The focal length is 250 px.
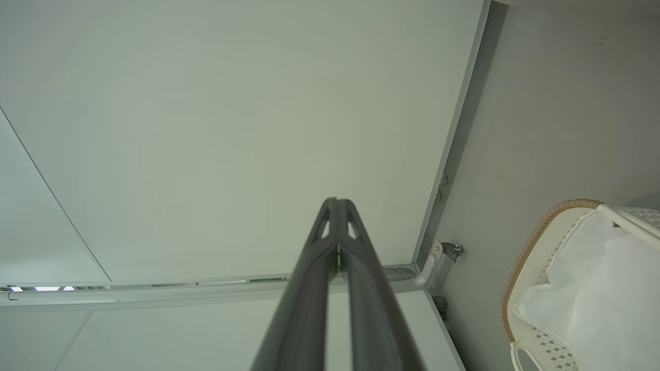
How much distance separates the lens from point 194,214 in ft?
2.605

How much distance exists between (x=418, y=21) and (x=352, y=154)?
360mm

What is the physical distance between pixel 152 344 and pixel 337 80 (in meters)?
0.886

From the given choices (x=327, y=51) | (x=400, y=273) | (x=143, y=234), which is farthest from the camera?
(x=400, y=273)

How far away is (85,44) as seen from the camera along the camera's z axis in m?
0.532

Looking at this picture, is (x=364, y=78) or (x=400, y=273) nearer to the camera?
(x=364, y=78)

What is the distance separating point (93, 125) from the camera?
0.620 metres

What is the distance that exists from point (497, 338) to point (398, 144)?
1.923 ft

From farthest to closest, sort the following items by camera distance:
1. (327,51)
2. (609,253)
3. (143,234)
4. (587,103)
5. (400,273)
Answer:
(400,273) > (143,234) > (327,51) > (587,103) > (609,253)

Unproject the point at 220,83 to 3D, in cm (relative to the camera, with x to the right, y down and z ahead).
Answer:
(-26.4, -24.8, 61.0)

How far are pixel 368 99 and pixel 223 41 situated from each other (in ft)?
1.217

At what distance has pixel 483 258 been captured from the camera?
27.86 inches

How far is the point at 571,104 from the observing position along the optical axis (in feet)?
1.495

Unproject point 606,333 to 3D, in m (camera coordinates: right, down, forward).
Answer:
(0.413, 0.221, 0.348)

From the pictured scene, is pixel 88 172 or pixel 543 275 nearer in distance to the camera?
pixel 543 275

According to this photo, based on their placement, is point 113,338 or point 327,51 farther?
point 113,338

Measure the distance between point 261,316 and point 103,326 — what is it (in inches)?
18.24

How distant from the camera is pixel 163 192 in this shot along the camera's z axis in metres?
0.741

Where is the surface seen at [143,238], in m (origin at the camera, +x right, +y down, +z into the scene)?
(-0.617, 0.179, 0.828)

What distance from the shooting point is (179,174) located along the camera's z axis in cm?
71.5

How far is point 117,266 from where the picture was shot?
0.887m

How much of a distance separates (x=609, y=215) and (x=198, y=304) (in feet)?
3.179

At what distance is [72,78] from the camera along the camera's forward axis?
1.839 feet
